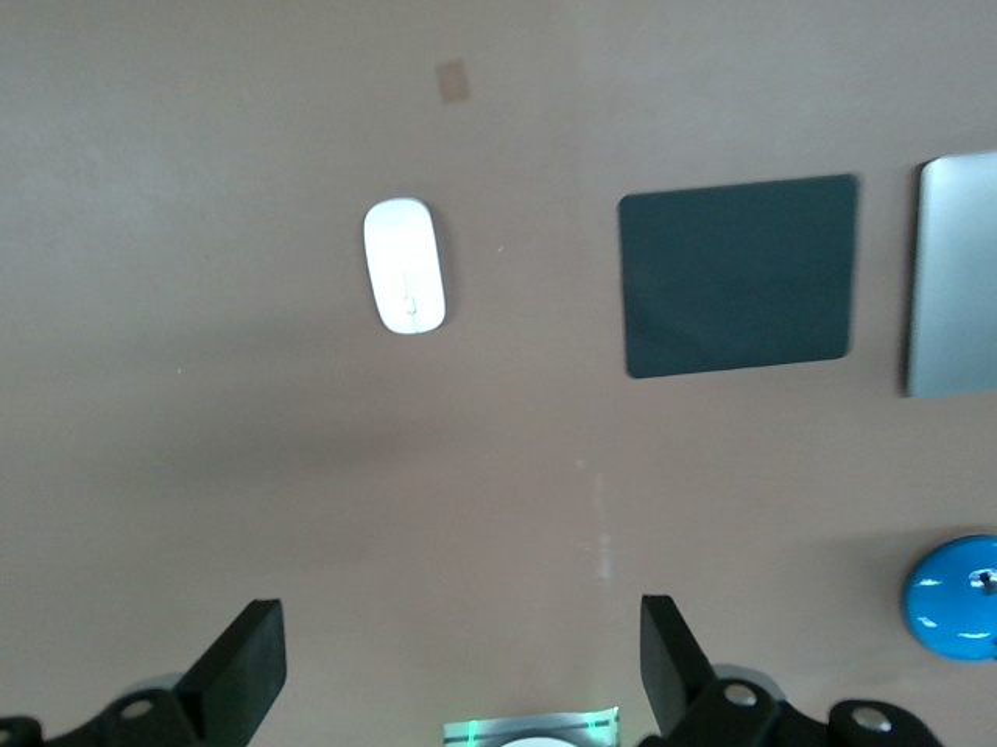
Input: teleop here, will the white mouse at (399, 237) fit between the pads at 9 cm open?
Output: Yes
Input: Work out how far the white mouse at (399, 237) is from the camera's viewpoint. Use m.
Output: Along the camera's viewing axis, the white mouse at (399, 237) is 0.502 m out.
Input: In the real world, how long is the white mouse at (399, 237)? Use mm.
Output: The object referred to as the white mouse at (399, 237) is roughly 112 mm long.
